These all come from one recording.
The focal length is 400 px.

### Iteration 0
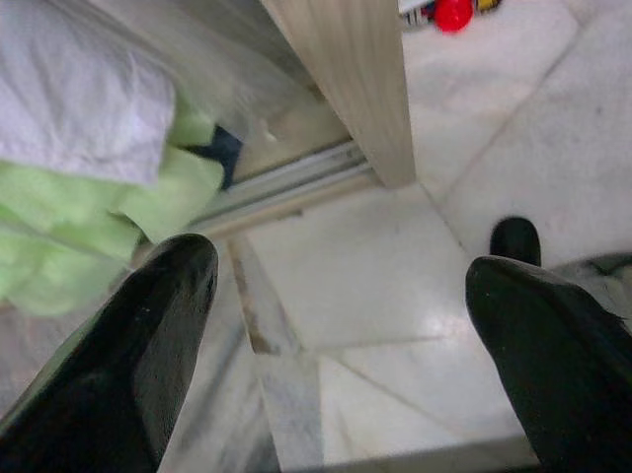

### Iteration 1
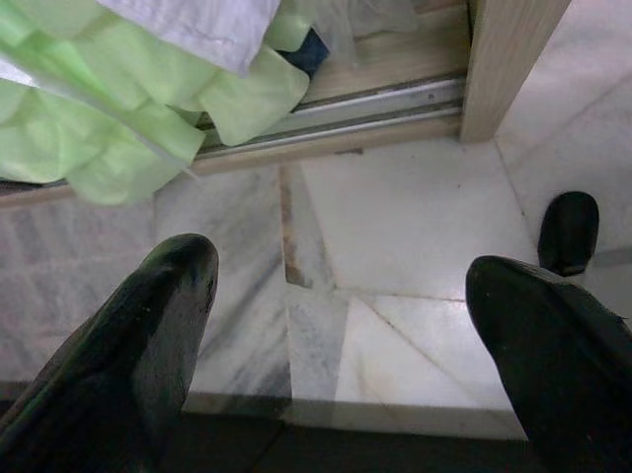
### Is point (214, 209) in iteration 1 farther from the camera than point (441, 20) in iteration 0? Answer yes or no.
Yes.

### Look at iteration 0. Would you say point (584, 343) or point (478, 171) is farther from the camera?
Point (478, 171).

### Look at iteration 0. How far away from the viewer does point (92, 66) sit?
Roughly 306mm.

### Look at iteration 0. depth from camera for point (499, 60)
Roughly 627mm.

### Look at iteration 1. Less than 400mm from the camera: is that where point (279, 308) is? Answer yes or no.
No.

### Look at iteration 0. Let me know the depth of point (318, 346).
Roughly 697mm.

